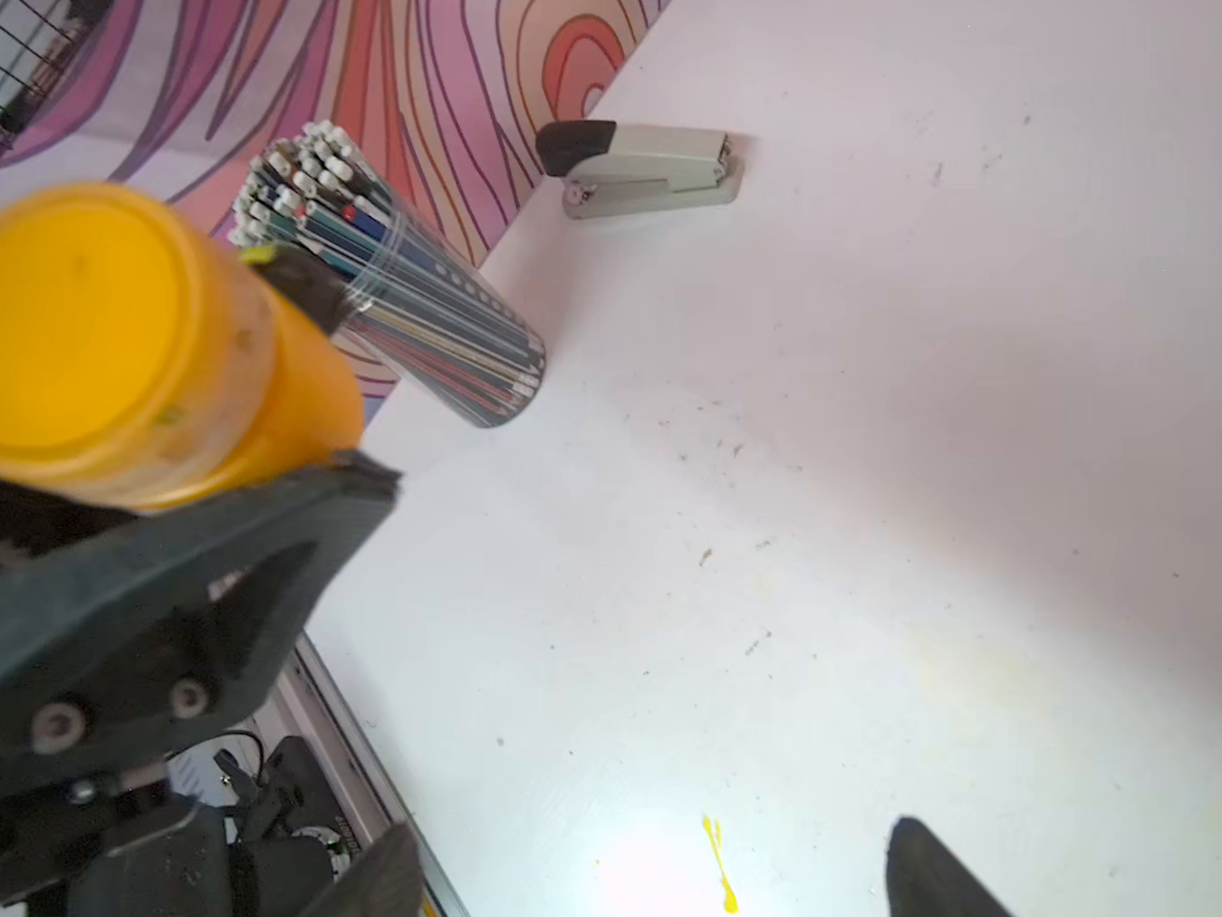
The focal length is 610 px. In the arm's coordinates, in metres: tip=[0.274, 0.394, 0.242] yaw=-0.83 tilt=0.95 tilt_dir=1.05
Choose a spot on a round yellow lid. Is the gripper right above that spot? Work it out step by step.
Round yellow lid: pixel (55, 336)
Going straight down, the gripper lands at: (847, 821)
Gap right in the image: about -0.040 m
Gap up in the image: about 0.049 m
Image right, in the arm's axes = (cos(yaw), sin(yaw)) = (cos(-0.83), sin(-0.83)) = (0.675, -0.738)
Image up, in the arm's axes = (-sin(yaw), cos(yaw)) = (0.738, 0.675)
Move = gap right * image right + gap up * image up = -0.040 * (0.675, -0.738) + 0.049 * (0.738, 0.675) = (0.009, 0.063) m
Target = tip + move = (0.274, 0.394) + (0.009, 0.063) = (0.283, 0.457) m
Length of the move = sqrt(0.009^2 + 0.063^2) = 0.064 m
Lined up (within 0.02 m)? 0.064 >= 0.02, so no
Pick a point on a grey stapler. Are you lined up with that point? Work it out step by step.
Grey stapler: pixel (629, 166)
Going straight down, the gripper lands at: (847, 821)
Gap right in the image: about -0.098 m
Gap up in the image: about 0.391 m
Image right, in the arm's axes = (cos(yaw), sin(yaw)) = (cos(-0.83), sin(-0.83)) = (0.675, -0.738)
Image up, in the arm's axes = (-sin(yaw), cos(yaw)) = (0.738, 0.675)
Move = gap right * image right + gap up * image up = -0.098 * (0.675, -0.738) + 0.391 * (0.738, 0.675) = (0.222, 0.336) m
Target = tip + move = (0.274, 0.394) + (0.222, 0.336) = (0.496, 0.730) m
Length of the move = sqrt(0.222^2 + 0.336^2) = 0.403 m
Lined up (within 0.02 m)? 0.403 >= 0.02, so no
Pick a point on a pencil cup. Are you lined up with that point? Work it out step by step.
Pencil cup: pixel (429, 313)
Going straight down, the gripper lands at: (847, 821)
Gap right in the image: about -0.205 m
Gap up in the image: about 0.261 m
Image right, in the arm's axes = (cos(yaw), sin(yaw)) = (cos(-0.83), sin(-0.83)) = (0.675, -0.738)
Image up, in the arm's axes = (-sin(yaw), cos(yaw)) = (0.738, 0.675)
Move = gap right * image right + gap up * image up = -0.205 * (0.675, -0.738) + 0.261 * (0.738, 0.675) = (0.054, 0.327) m
Target = tip + move = (0.274, 0.394) + (0.054, 0.327) = (0.328, 0.721) m
Length of the move = sqrt(0.054^2 + 0.327^2) = 0.331 m
Lined up (within 0.02 m)? 0.331 >= 0.02, so no
